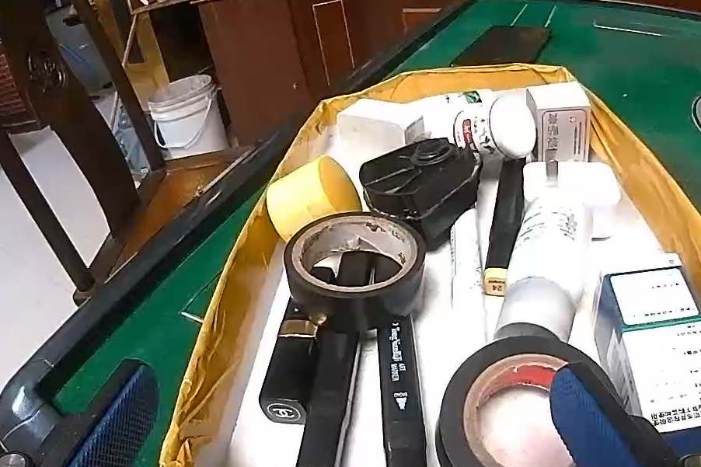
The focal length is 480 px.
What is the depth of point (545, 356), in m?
0.147
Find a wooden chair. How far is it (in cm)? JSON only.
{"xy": [26, 62], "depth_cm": 59.6}
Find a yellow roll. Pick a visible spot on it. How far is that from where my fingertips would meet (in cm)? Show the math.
Where the fingertips would meet: pixel (353, 349), depth ~ 13.1 cm
Yellow roll: pixel (311, 195), depth ~ 22.1 cm
Ahead = object depth - fingertip depth = 22.1 - 13.1 = 9.0 cm
Right of the fingertips ~ -2.0 cm
Down from the fingertips ~ -4.9 cm
Straight-line distance = sqrt(ahead**2 + right**2 + down**2) = sqrt(9.0**2 + (-2.0)**2 + (-4.9)**2) = 10.4 cm
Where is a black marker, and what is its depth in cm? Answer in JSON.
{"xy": [405, 426], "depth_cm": 15.0}
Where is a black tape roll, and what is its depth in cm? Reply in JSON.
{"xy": [347, 306], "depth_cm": 17.6}
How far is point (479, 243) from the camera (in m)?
0.223
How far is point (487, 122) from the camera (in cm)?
26.0
